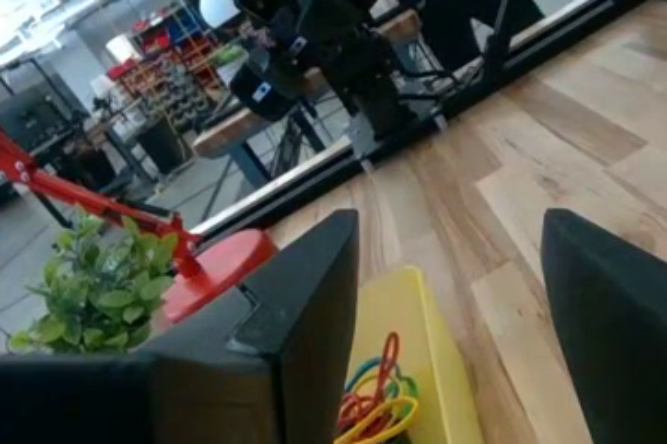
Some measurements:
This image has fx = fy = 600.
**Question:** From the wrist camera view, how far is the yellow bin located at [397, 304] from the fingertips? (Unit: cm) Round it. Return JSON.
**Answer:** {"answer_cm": 28}

